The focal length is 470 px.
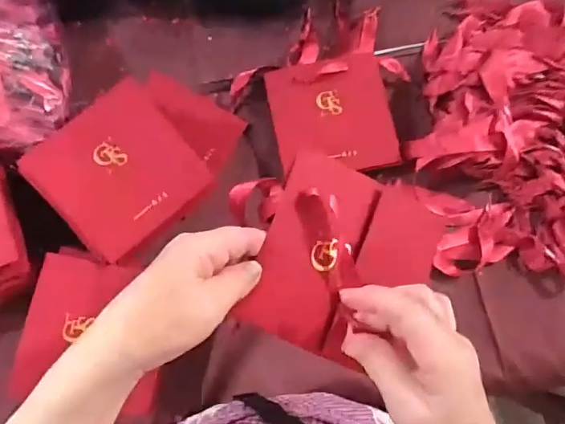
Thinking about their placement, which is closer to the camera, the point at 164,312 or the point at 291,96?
the point at 164,312

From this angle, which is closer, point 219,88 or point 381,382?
point 381,382

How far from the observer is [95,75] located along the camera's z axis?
0.607 m

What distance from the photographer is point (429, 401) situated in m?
0.272

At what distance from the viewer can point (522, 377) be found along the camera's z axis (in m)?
0.526

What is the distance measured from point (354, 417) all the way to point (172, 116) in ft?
1.259

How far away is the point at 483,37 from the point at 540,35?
0.075 metres

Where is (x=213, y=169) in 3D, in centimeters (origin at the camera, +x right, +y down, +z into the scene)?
(-8.6, -5.2, 58.2)

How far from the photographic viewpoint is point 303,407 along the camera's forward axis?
0.419 m

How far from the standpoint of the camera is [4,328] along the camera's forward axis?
21.35 inches

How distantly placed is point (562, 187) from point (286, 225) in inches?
15.32

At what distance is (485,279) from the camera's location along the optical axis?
553 millimetres

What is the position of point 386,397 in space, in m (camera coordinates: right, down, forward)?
(0.064, 0.113, 0.287)

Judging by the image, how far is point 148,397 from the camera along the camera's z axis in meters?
0.465

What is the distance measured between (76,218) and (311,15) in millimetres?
412

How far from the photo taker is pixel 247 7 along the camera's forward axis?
0.654 m

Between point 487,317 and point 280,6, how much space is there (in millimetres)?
490

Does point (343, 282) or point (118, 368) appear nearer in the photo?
point (118, 368)

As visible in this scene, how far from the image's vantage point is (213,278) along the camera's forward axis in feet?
0.961

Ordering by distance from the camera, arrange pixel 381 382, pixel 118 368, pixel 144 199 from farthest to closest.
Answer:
pixel 144 199
pixel 381 382
pixel 118 368

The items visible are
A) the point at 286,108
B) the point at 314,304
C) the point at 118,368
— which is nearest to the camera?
the point at 118,368

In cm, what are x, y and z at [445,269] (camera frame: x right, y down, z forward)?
(19.2, 6.7, 55.0)

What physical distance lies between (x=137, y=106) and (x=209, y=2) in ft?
0.813
